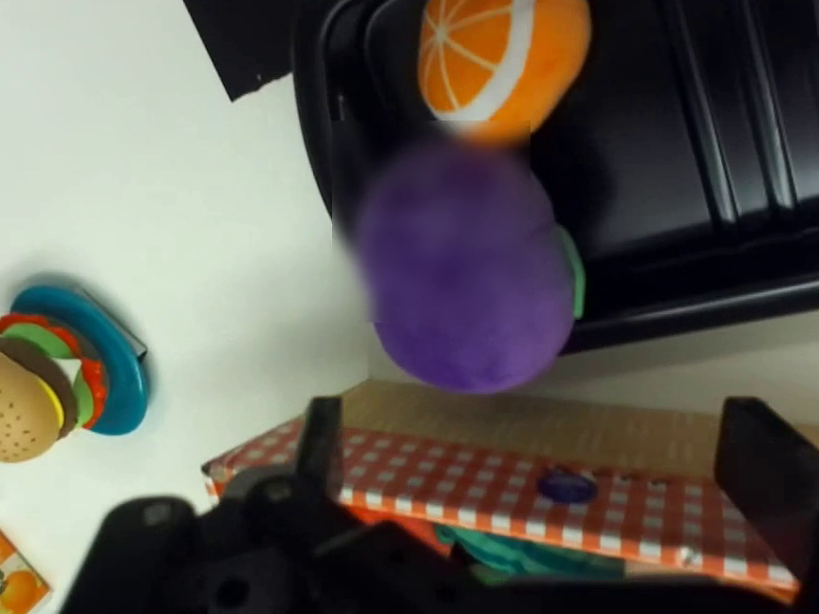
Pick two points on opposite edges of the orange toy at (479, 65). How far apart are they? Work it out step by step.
Real size ~ 4.8 cm
Endpoints: (418, 65), (582, 65)
Apparent size = 582 - 418 = 164 px
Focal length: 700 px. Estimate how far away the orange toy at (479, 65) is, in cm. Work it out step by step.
Depth = focal length * real size / apparent size = 700 * 4.8 / 164 = 20.5 cm
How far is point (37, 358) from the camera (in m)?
0.370
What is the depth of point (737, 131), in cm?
22.4
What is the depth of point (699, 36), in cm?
21.5
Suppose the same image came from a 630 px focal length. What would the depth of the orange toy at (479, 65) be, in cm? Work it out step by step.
Depth = focal length * real size / apparent size = 630 * 4.8 / 164 = 18.4 cm
